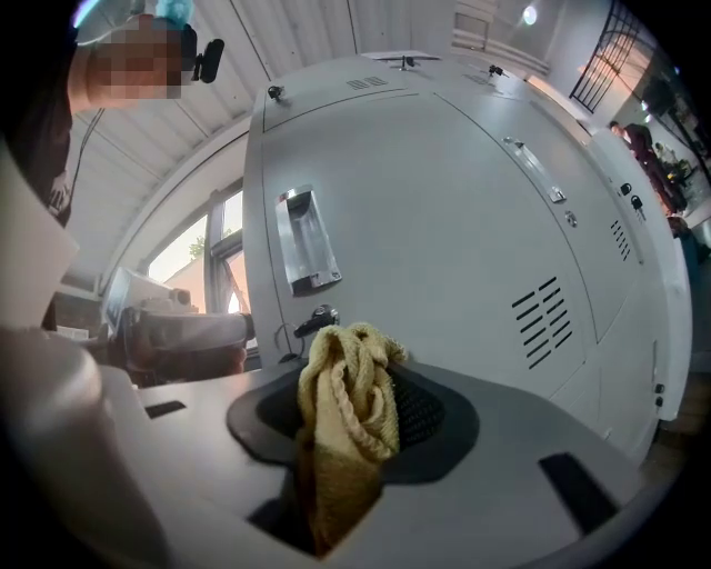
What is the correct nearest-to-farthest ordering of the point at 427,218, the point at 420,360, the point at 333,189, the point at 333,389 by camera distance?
1. the point at 333,389
2. the point at 420,360
3. the point at 427,218
4. the point at 333,189

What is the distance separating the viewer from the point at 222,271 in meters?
1.097

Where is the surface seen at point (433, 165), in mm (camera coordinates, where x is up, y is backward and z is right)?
(114, -141, 79)

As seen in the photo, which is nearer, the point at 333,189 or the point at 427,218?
the point at 427,218

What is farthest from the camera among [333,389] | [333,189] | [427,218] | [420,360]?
[333,189]

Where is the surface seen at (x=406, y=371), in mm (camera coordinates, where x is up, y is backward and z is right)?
(-45, -73, 25)

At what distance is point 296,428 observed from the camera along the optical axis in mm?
62

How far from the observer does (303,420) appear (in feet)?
0.217

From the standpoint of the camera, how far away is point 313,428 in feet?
0.212

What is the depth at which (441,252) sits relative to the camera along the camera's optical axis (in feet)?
0.396

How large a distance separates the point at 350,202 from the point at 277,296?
0.103 m

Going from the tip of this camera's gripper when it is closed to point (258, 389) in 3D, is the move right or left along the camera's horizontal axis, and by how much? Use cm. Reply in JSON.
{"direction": "left", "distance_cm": 3.0}

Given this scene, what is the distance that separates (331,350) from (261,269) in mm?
104

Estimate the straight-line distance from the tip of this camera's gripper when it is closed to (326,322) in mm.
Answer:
28

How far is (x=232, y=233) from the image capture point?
3.562 ft

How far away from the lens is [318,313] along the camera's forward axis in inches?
4.84

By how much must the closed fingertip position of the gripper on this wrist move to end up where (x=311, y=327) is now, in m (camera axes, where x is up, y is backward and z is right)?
(0.017, -0.013, -0.025)

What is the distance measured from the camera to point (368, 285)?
0.405 feet

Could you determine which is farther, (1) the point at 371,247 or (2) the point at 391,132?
(2) the point at 391,132

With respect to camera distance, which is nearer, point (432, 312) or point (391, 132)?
point (432, 312)

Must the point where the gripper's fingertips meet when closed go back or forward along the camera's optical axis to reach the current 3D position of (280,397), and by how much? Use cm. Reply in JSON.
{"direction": "back", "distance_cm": 5.1}

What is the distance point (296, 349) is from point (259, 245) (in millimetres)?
102

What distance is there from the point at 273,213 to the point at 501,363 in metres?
0.239

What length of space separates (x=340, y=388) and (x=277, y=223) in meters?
0.148

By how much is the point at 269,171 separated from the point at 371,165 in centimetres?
12.4

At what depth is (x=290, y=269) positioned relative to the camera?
0.443 ft

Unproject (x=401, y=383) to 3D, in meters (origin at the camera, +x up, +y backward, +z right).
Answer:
(-0.050, -0.070, 0.022)
